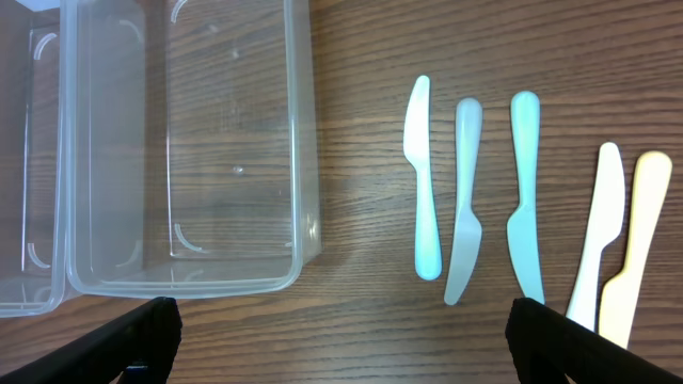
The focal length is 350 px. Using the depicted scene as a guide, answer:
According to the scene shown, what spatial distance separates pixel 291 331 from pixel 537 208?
23.9cm

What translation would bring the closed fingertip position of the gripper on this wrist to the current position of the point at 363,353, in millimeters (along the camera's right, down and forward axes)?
(22, 109, 209)

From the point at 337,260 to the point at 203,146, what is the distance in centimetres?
18.0

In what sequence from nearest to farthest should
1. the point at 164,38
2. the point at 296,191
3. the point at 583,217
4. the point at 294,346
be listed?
the point at 296,191 → the point at 583,217 → the point at 294,346 → the point at 164,38

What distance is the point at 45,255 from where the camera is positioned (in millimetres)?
387

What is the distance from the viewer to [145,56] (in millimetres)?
376

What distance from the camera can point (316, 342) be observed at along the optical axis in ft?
1.030

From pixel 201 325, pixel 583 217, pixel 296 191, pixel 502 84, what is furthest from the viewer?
pixel 201 325

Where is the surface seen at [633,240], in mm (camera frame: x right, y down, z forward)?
(225, 38, 262)

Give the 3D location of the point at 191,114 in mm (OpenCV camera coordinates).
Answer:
(-153, -79, 359)

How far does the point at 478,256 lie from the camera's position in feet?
0.946

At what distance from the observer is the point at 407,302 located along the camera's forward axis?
29.9 centimetres

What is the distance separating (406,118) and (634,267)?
0.210 m

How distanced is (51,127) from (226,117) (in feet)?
0.737

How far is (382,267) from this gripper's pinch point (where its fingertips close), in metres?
0.217

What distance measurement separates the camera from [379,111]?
31.6 cm

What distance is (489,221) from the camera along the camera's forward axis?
0.288m

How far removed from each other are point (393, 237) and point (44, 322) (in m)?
0.399

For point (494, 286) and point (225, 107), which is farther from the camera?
point (225, 107)

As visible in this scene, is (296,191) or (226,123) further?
(226,123)

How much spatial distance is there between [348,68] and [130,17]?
0.247 metres

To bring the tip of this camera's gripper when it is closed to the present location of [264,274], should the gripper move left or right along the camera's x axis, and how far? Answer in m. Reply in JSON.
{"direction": "left", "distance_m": 0.069}

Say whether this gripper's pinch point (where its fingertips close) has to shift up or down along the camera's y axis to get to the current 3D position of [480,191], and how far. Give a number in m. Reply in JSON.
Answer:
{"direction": "up", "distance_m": 0.034}

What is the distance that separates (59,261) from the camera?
0.853 feet

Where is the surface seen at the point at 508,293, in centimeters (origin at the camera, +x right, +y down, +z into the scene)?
(13.9, 8.5, 28.1)

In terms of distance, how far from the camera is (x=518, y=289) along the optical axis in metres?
0.280

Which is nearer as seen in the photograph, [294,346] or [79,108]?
[79,108]
